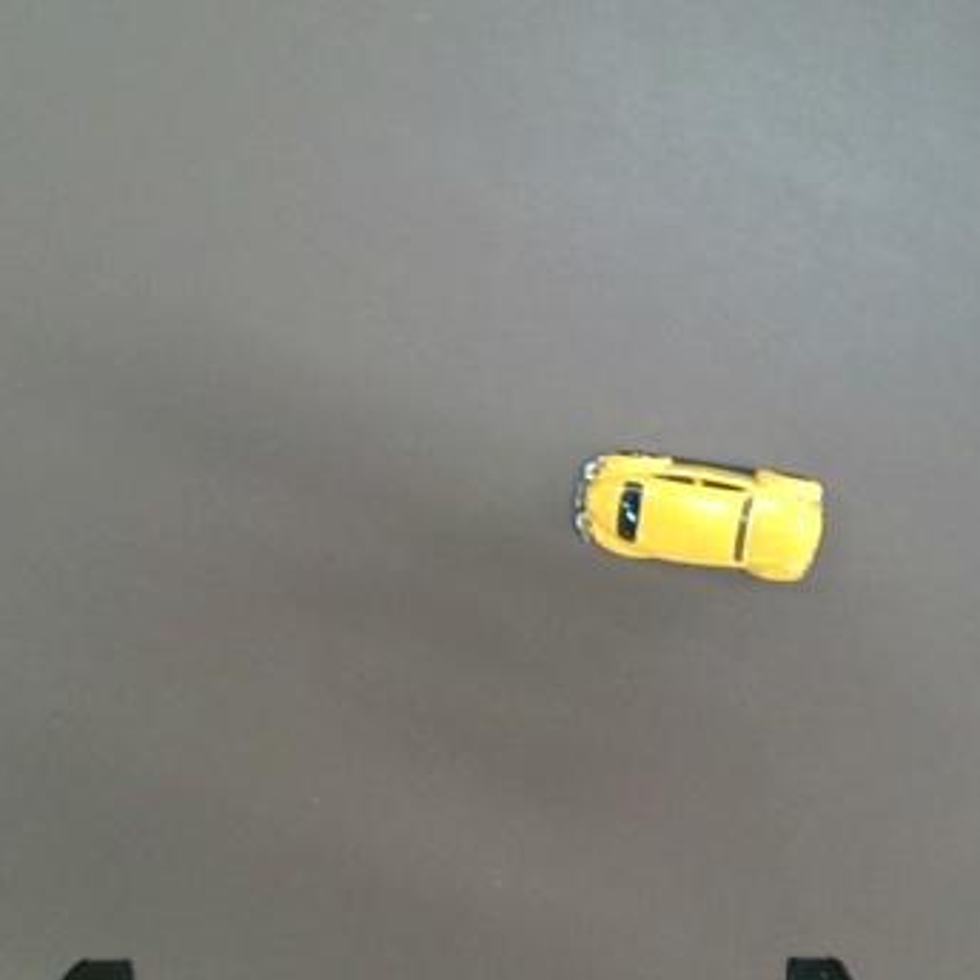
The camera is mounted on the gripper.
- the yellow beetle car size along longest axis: 10.8 centimeters.
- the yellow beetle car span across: 4.3 centimeters.
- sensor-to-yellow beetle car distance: 47.2 centimeters.
